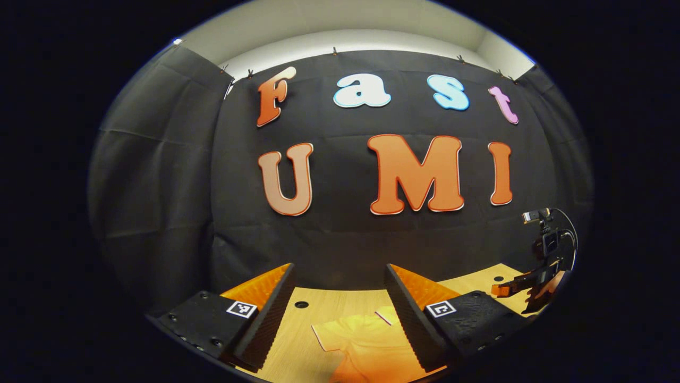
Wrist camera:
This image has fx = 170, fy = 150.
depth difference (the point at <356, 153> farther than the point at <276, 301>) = 19.8 in.
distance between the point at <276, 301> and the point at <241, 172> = 27.9 in.
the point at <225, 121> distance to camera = 26.1 in.
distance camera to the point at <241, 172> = 25.5 in.
